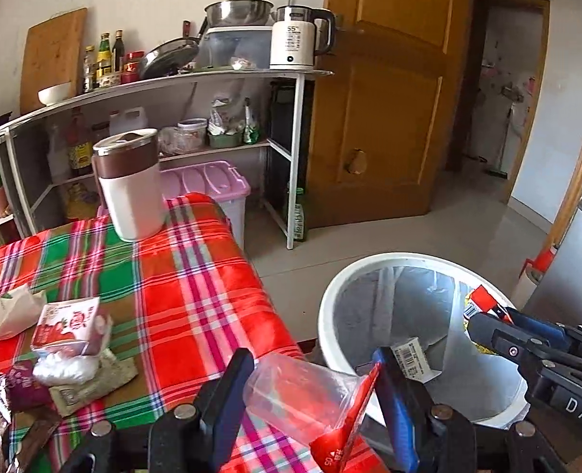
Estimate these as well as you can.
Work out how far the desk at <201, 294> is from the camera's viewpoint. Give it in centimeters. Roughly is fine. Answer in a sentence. From where the picture was taken, the desk at <201, 294> is about 28 cm away.
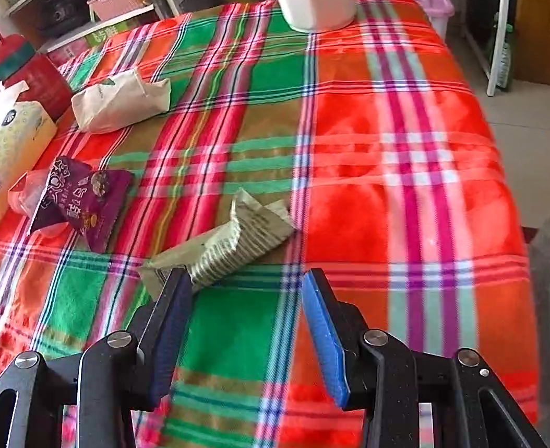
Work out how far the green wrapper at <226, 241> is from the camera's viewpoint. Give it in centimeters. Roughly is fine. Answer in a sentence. From where the picture was taken, the green wrapper at <226, 241> is about 15 cm away.
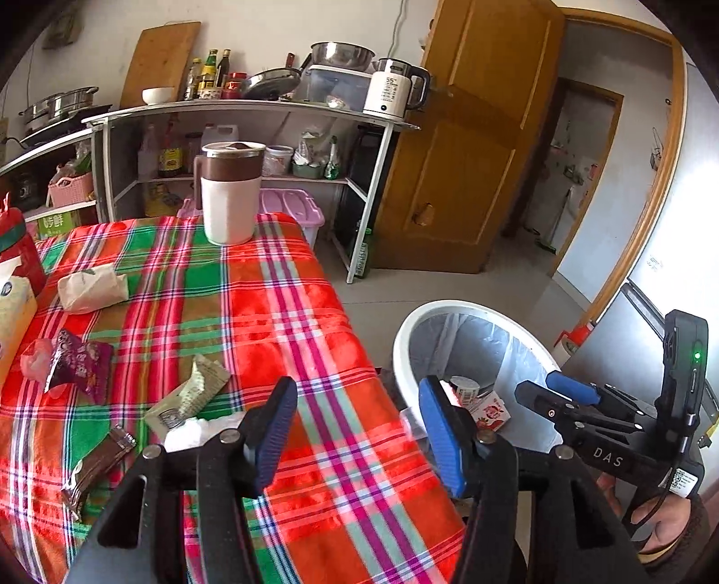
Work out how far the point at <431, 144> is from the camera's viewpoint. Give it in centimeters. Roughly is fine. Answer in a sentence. From where the picture was taken, the point at <431, 144> is about 107 cm away.
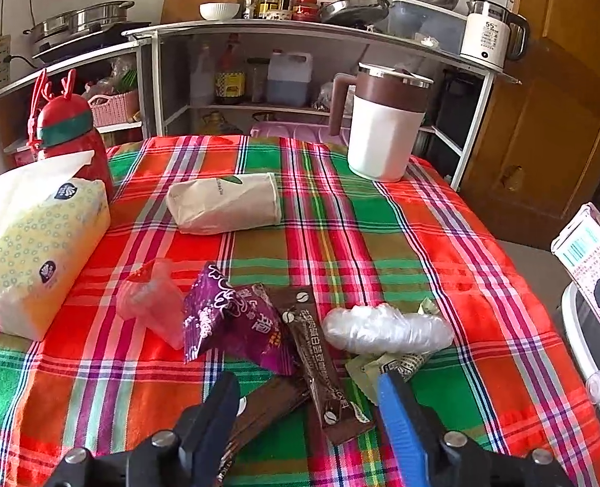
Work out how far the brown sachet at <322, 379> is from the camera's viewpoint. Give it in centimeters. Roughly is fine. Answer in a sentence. From where the picture was taken, the brown sachet at <322, 379> is about 15 cm away.
